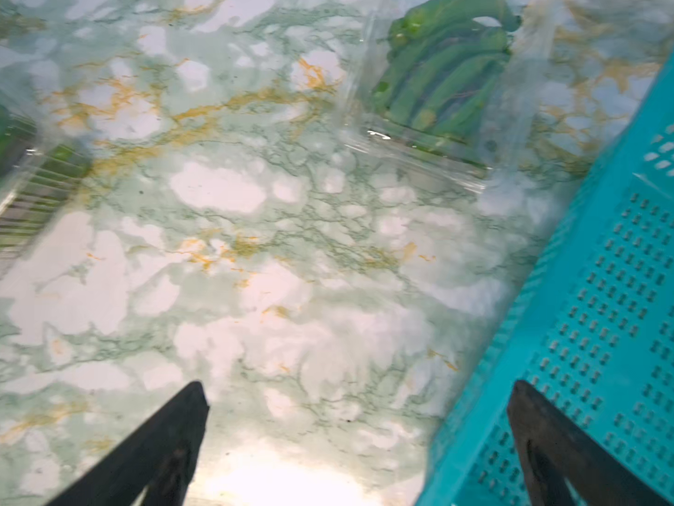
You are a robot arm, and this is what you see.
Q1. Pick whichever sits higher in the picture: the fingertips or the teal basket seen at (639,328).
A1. the teal basket seen at (639,328)

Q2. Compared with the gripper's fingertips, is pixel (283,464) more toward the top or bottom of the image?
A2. bottom

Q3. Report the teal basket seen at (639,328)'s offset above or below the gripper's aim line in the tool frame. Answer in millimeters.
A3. 94 down

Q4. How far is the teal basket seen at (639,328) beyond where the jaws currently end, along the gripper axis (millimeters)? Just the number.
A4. 125

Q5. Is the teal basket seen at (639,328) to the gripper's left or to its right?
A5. right

